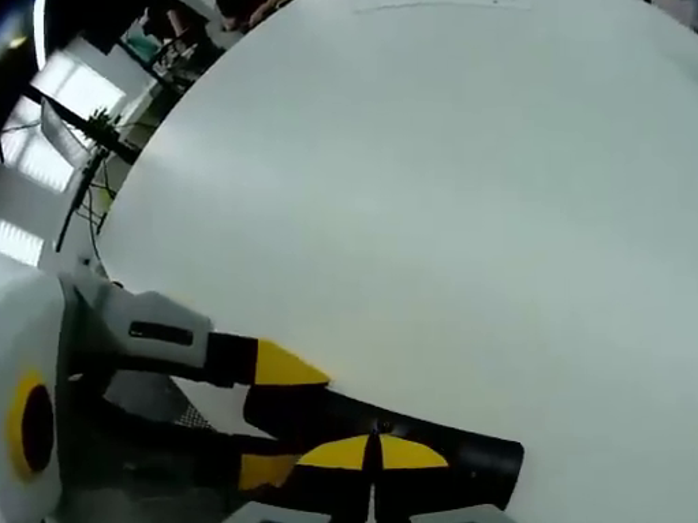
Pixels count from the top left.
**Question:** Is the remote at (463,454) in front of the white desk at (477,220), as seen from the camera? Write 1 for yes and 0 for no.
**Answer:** 1

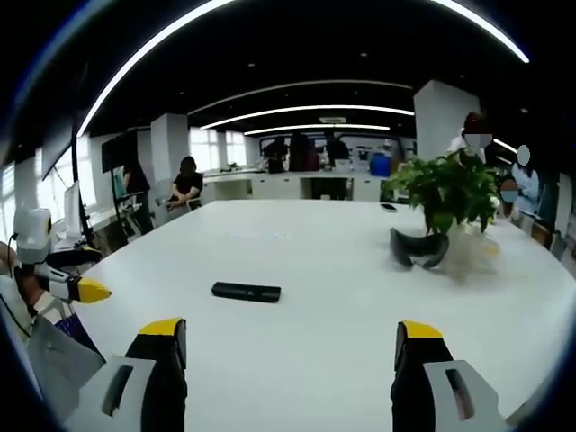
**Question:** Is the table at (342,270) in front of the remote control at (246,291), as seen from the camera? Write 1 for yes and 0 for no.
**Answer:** 0

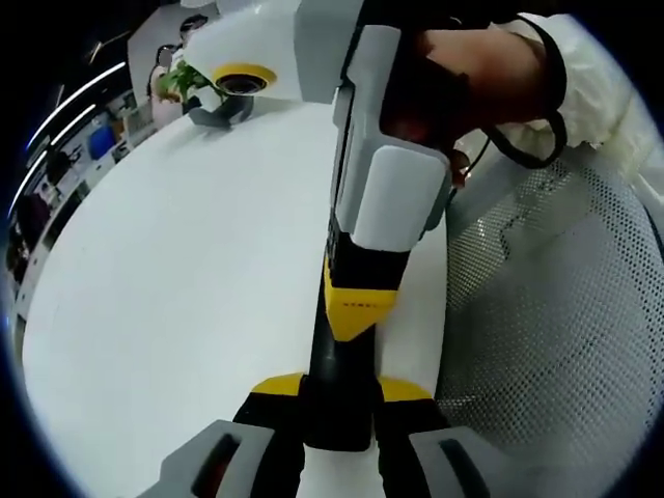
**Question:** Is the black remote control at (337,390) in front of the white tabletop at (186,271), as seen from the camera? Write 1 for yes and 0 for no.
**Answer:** 1

